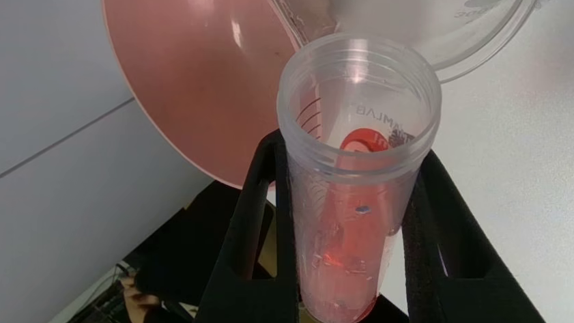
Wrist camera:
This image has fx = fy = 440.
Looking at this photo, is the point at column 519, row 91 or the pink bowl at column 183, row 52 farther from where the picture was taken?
the pink bowl at column 183, row 52

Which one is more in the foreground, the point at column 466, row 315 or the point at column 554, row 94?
the point at column 466, row 315

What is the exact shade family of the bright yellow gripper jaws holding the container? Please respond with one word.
Black

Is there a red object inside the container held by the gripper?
Yes, a red object is inside the container.

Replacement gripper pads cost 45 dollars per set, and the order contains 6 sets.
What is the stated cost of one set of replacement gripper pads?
45 dollars

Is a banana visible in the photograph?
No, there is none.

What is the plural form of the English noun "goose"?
Geese

